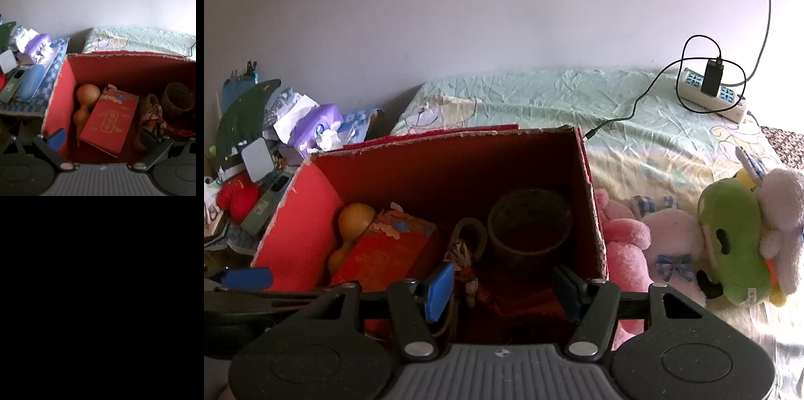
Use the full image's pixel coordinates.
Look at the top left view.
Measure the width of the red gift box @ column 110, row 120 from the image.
roughly 3.1 inches
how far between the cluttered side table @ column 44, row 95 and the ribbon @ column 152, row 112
roughly 11.8 inches
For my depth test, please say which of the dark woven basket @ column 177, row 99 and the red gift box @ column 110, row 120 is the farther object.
the dark woven basket
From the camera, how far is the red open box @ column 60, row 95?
roughly 7.8 inches
